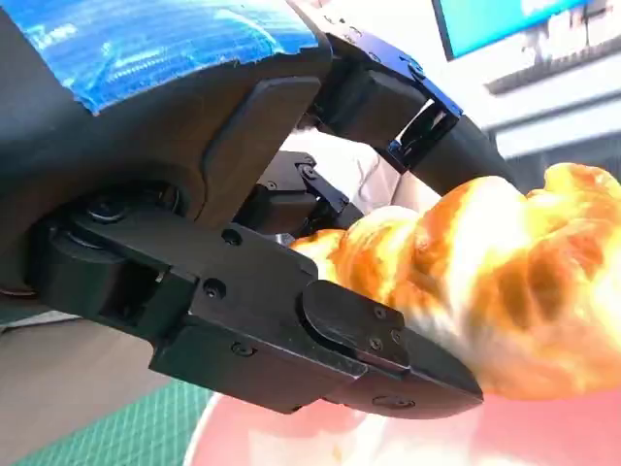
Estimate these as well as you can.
### Where along the depth axis is the spot at 38,251, counting from the camera?
Options: 5 inches | 2 inches
2 inches

### the depth at the spot at 120,233?
Options: 2 inches | 1 inch
2 inches

### Find the depth of the spot at 135,77.
Options: 3 inches | 2 inches
2 inches

### Report the depth value at the spot at 85,220. (Unit: inches) Roughly is fine.
2 inches

